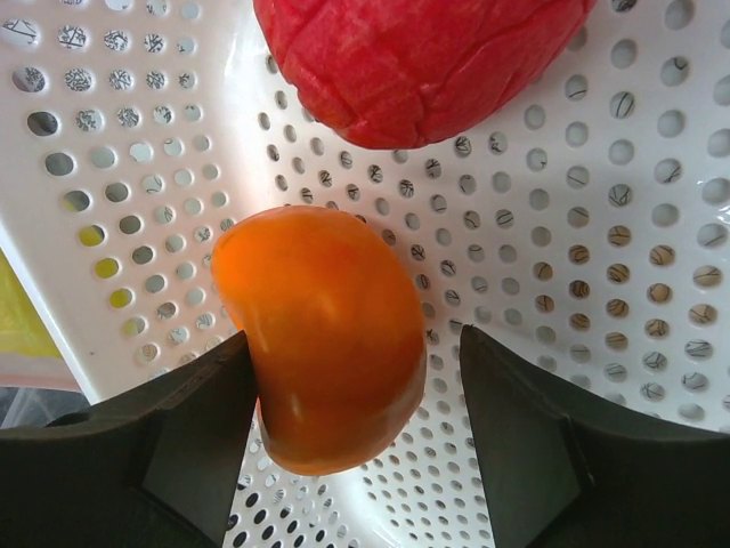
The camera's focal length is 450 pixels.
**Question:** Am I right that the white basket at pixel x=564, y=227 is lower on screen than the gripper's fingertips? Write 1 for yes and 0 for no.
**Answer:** 0

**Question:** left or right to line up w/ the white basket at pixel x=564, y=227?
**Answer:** right

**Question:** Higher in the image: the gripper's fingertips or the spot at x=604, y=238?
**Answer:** the spot at x=604, y=238

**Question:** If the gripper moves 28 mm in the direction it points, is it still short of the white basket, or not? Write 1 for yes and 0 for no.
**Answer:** 0

